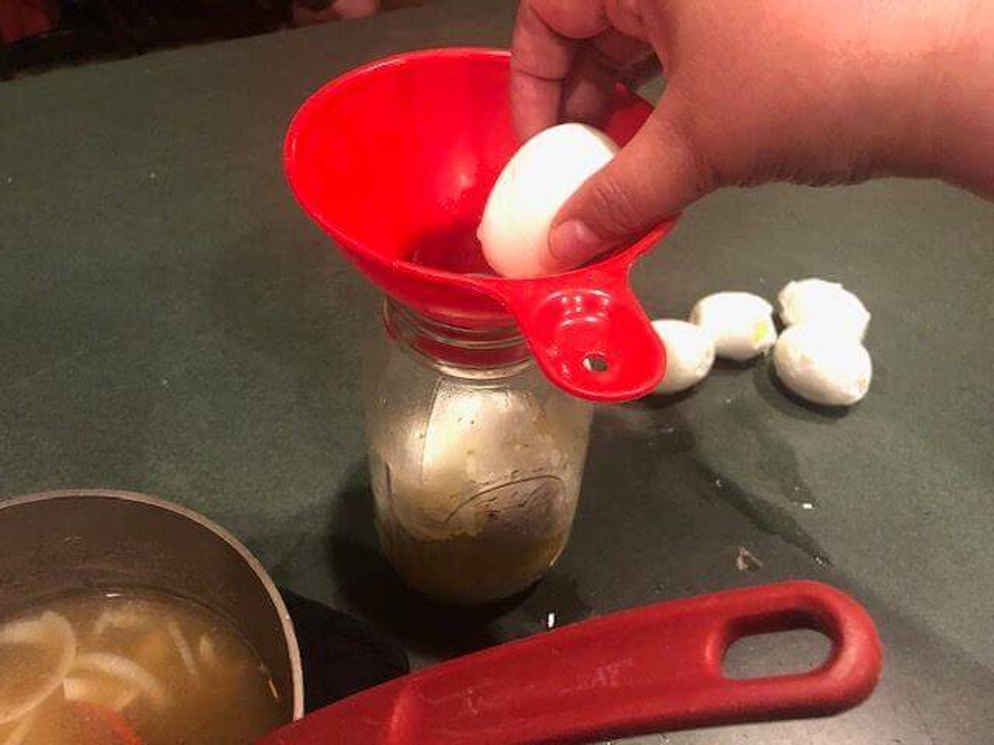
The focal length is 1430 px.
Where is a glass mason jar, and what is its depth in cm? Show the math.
Location: (469, 457)
Opposite edges: (432, 320), (503, 596)
Size in pixels = sqrt((503 - 432)**2 + (596 - 320)**2) = 285 px
True size ~ 9.9 cm
Distance from the camera = focal length * true size / size in pixels = 1430 * 9.9 / 285 = 49.7 cm
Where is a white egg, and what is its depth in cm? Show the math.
Location: (538, 196)
Opposite edges: (493, 267), (584, 124)
Size in pixels = sqrt((584 - 493)**2 + (267 - 124)**2) = 169 px
True size ~ 5.3 cm
Distance from the camera = focal length * true size / size in pixels = 1430 * 5.3 / 169 = 44.8 cm
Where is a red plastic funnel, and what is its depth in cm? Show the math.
Location: (434, 200)
Opposite edges: (325, 86), (651, 387)
Size in pixels = sqrt((651 - 325)**2 + (387 - 86)**2) = 444 px
True size ~ 14.4 cm
Distance from the camera = focal length * true size / size in pixels = 1430 * 14.4 / 444 = 46.4 cm
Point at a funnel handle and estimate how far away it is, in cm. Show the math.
Location: (589, 334)
Opposite edges: (513, 283), (657, 382)
Size in pixels = sqrt((657 - 513)**2 + (382 - 283)**2) = 175 px
True size ~ 4.7 cm
Distance from the camera = focal length * true size / size in pixels = 1430 * 4.7 / 175 = 38.4 cm
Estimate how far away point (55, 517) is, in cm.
44.1
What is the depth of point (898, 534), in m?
0.56
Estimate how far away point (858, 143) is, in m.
0.41
